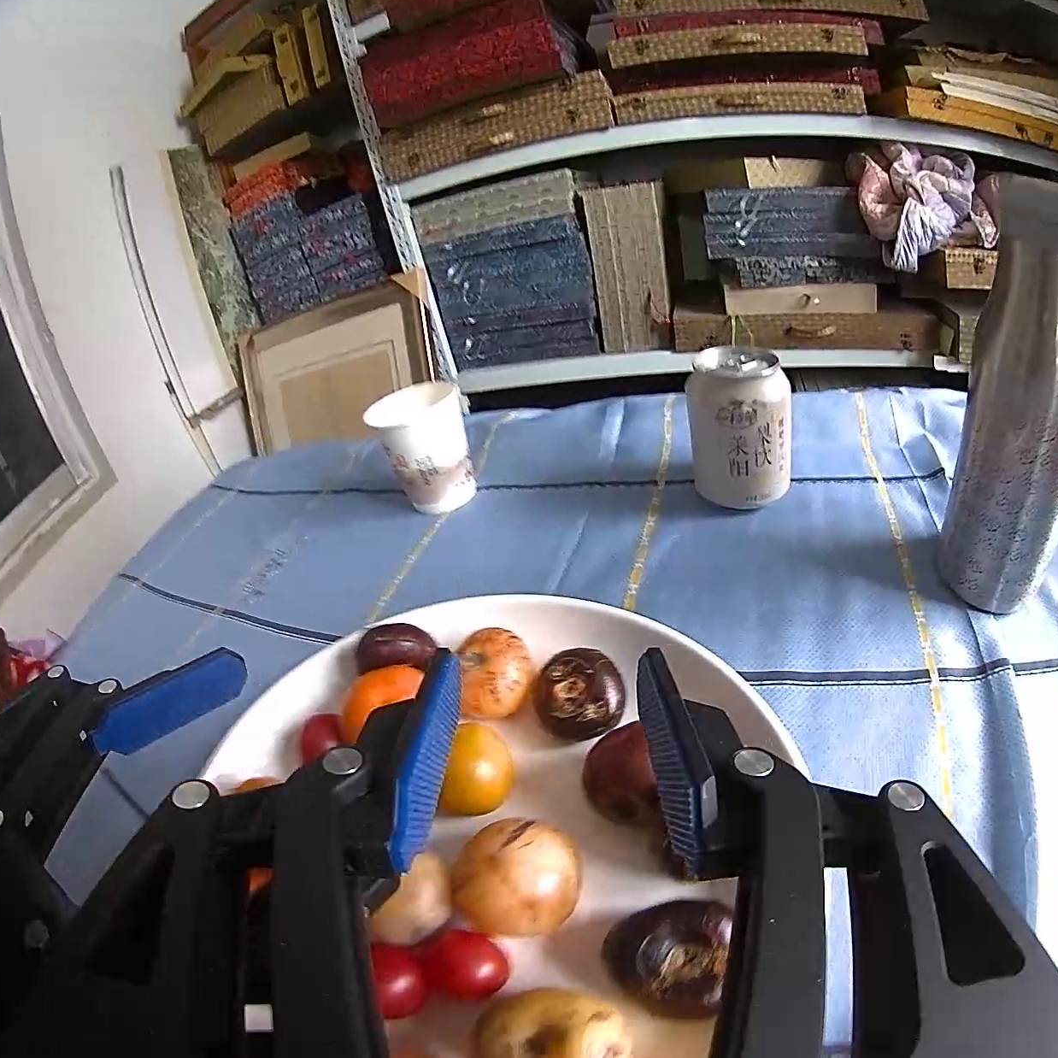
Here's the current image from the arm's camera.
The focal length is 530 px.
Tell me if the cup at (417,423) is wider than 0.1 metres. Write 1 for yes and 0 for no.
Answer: 0
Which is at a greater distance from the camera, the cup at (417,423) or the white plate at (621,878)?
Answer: the cup
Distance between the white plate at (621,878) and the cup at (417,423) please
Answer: about 11.7 inches
